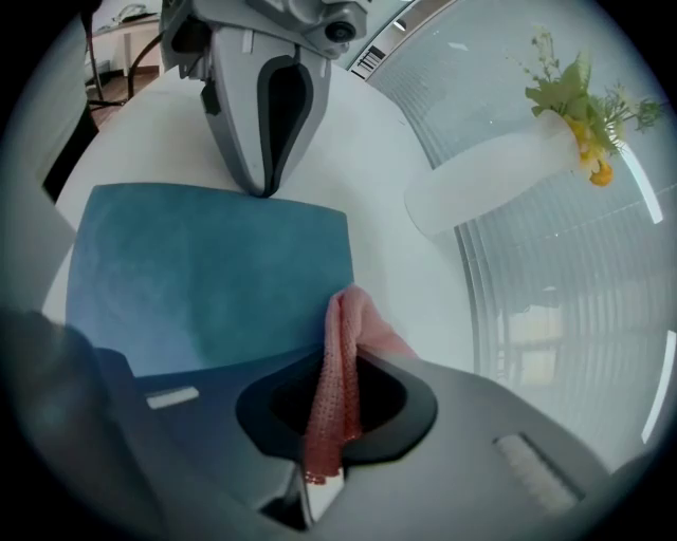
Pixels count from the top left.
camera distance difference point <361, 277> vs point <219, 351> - 83 mm
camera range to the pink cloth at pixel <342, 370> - 92 mm
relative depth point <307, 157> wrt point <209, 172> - 65 mm
